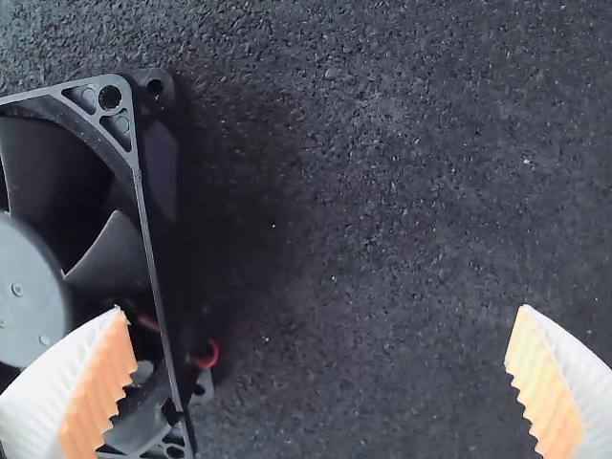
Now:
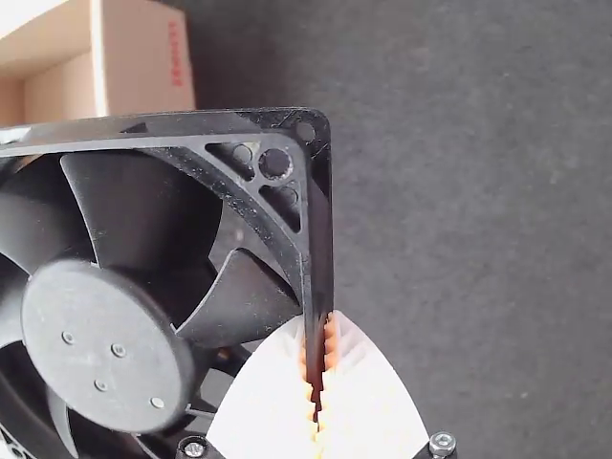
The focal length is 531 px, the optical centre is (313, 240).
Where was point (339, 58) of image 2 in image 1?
out of view
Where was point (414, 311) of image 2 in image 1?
out of view
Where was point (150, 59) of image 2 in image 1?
out of view
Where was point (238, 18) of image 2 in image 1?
out of view
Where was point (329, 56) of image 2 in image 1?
out of view
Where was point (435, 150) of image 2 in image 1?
out of view
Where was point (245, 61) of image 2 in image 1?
out of view
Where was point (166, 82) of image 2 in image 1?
out of view
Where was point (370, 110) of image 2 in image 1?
out of view
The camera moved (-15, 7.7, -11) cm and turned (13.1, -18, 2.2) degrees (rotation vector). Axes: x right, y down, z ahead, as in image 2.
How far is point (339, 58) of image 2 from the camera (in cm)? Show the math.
Same point in image 1: out of view, so can't triangulate
Depth by eye ≈ 28.1 cm
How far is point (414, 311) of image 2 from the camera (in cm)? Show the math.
Same point in image 1: out of view, so can't triangulate
Depth by eye ≈ 28.9 cm
